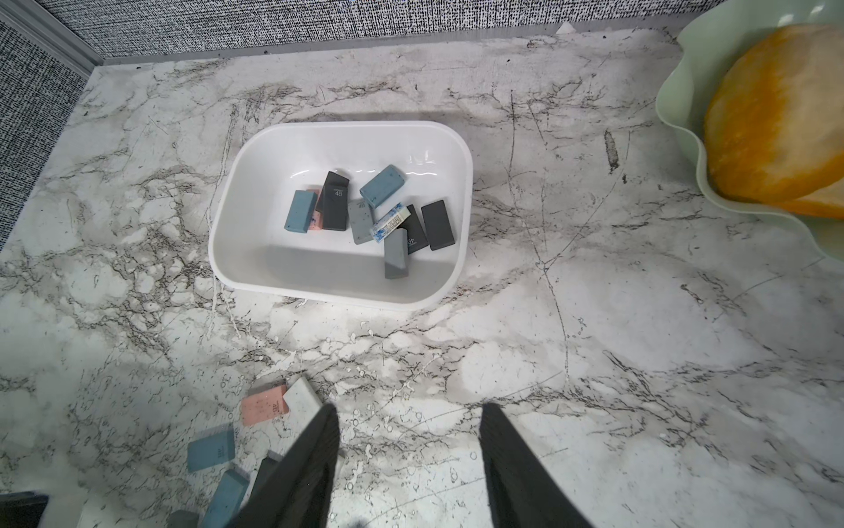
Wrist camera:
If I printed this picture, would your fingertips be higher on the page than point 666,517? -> yes
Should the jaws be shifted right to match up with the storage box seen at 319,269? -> no
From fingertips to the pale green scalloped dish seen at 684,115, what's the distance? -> approximately 34.4cm
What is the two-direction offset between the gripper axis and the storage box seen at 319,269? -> left 10.4cm, down 7.2cm
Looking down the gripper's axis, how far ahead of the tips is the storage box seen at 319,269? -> approximately 22.6cm
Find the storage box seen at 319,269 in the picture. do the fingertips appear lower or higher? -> lower
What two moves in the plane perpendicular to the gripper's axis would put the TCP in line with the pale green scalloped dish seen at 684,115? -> right 24.4cm, up 7.4cm
